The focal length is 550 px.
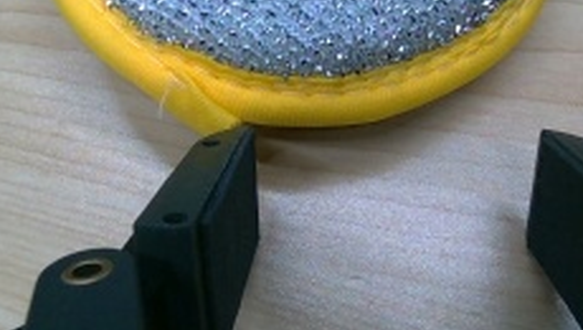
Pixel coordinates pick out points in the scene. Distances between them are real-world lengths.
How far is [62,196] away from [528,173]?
99mm

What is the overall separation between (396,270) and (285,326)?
24 millimetres

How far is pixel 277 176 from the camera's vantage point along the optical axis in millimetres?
119

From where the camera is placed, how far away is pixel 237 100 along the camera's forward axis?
110 mm

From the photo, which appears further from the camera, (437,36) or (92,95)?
(92,95)

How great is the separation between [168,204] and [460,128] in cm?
7.4

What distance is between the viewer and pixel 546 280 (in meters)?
0.104

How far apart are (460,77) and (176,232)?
71 mm

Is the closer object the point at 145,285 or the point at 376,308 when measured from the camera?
the point at 145,285

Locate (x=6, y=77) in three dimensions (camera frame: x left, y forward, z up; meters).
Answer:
(0.066, 0.135, 0.021)

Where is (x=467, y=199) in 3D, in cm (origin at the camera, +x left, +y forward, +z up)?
(-3.7, 11.3, -0.7)

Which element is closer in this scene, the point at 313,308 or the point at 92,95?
the point at 313,308

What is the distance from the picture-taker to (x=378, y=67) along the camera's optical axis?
10.8 centimetres

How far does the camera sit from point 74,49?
0.451 feet

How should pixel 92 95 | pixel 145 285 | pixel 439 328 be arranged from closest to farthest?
1. pixel 145 285
2. pixel 439 328
3. pixel 92 95

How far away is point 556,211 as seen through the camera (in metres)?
0.083

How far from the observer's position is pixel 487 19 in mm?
111

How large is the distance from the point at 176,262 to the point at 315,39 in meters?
0.056

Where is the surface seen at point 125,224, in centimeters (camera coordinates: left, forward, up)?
(3.3, 11.6, -1.2)

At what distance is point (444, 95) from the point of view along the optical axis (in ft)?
0.374

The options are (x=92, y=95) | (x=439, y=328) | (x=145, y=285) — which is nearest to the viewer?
(x=145, y=285)

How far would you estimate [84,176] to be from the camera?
121 millimetres

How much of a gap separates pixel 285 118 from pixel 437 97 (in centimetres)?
3.2
